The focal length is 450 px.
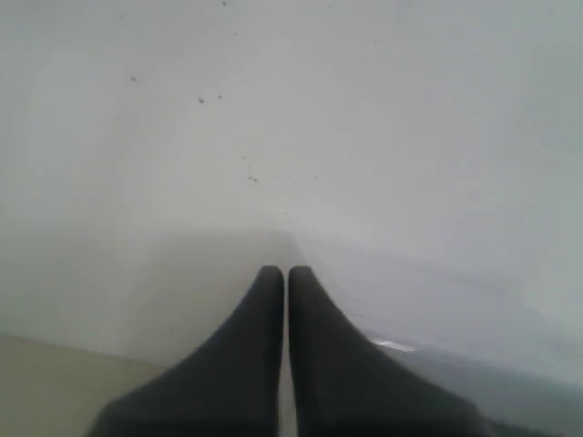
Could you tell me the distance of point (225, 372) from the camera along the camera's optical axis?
66 millimetres

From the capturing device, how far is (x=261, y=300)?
9.5 centimetres

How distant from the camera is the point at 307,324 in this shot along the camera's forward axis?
0.083m

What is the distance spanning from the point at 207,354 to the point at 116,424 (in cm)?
2.4

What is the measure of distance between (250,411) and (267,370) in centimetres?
1.2

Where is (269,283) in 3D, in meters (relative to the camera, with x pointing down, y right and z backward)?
(0.019, -0.005, -0.101)

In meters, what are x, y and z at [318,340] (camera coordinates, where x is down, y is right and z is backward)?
(0.025, 0.005, -0.080)

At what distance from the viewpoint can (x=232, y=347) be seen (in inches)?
2.94

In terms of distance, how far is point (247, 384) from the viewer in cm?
6.2

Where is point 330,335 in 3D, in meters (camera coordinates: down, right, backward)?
(0.025, 0.007, -0.080)

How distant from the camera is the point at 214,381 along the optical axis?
63 mm

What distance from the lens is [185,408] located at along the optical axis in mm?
54

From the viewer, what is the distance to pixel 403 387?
0.062m

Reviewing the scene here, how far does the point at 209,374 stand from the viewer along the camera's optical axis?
0.065m
